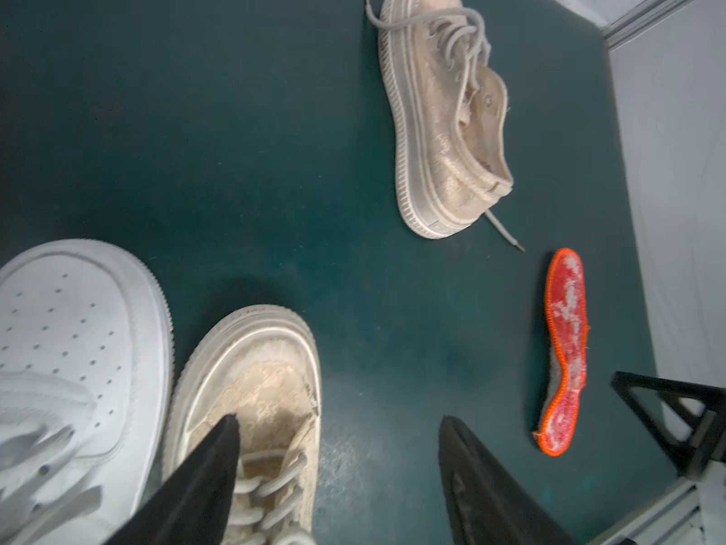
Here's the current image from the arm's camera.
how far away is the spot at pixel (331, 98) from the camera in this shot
It's 0.276 m away.

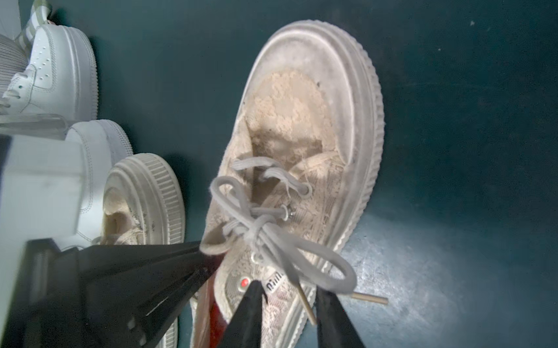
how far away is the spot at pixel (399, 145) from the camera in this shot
It's 0.145 m away.

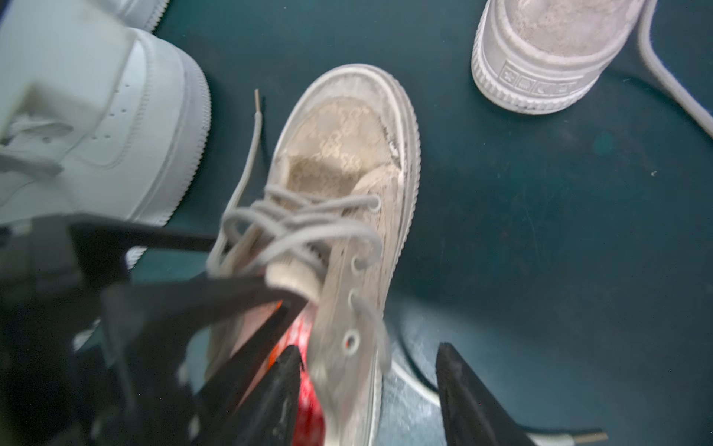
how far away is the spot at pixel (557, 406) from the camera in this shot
It's 0.155 m away.

